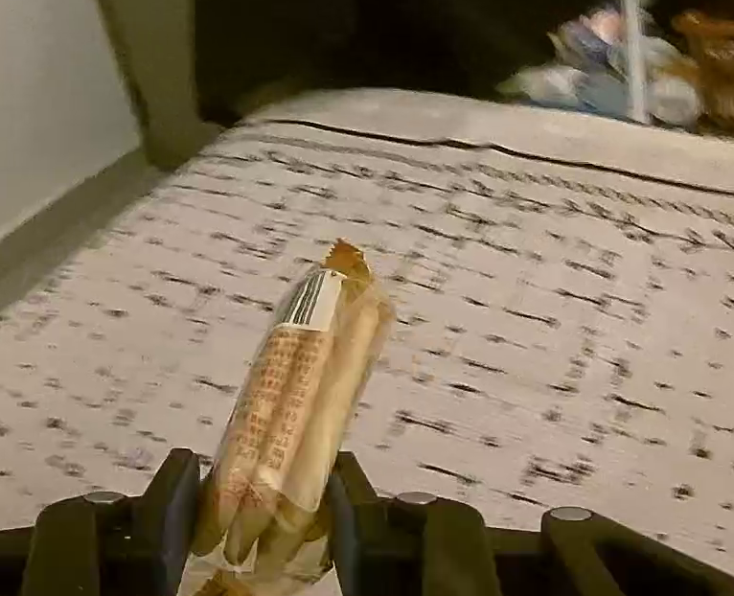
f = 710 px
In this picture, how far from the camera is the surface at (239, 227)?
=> That's 45.8 centimetres.
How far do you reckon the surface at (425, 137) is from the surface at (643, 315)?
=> Roughly 23.0 centimetres in a straight line.
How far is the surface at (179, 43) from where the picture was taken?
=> The surface at (179, 43) sits about 138.6 centimetres away.
